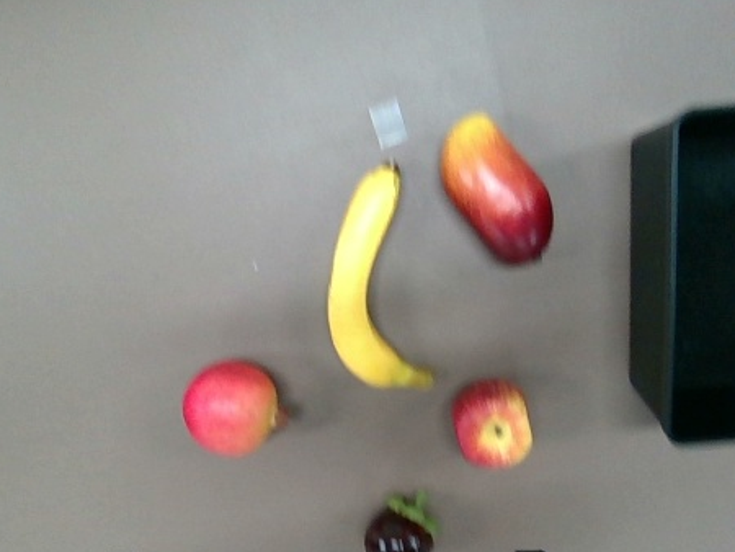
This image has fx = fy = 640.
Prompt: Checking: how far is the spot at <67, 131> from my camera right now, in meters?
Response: 0.530 meters.

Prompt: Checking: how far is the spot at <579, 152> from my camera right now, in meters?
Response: 0.523 meters.

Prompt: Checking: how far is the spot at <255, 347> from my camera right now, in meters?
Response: 0.556 meters.

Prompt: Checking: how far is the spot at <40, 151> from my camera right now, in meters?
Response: 0.533 meters.

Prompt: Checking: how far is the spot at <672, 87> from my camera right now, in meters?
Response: 0.513 meters.

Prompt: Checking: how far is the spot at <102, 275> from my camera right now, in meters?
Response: 0.549 meters.

